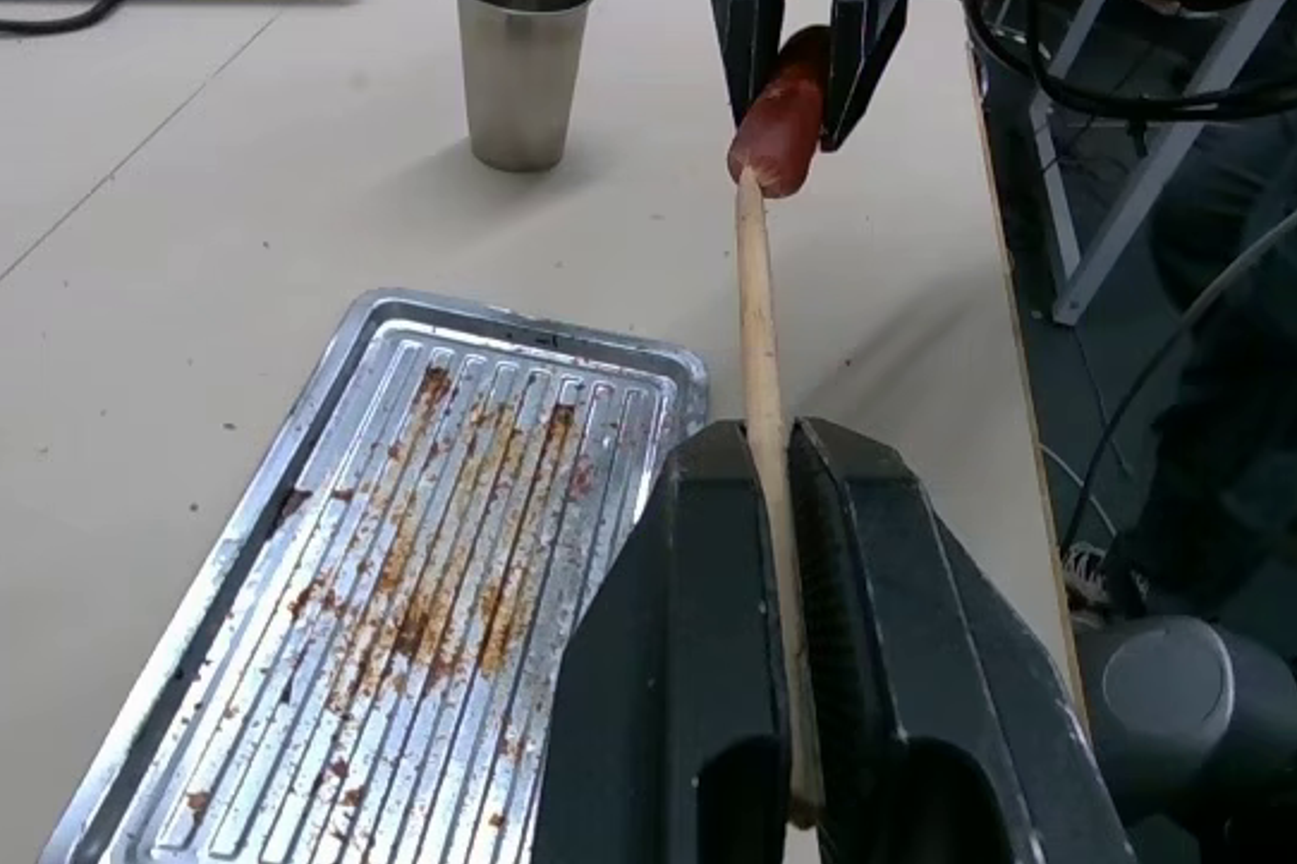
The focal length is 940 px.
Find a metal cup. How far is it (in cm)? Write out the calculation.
Pixel: (525, 58)
Endpoints: (463, 62), (577, 62)
Span in pixels = 577 − 463 = 114 px
Real span ≈ 5.1 cm
Distance from the camera = focal length × real span ÷ span in pixels = 940 × 5.1 ÷ 114 = 42.1 cm
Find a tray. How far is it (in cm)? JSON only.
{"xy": [391, 599], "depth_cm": 28.8}
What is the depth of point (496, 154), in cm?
45.6
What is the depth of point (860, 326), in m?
0.424
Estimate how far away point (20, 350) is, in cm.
33.5
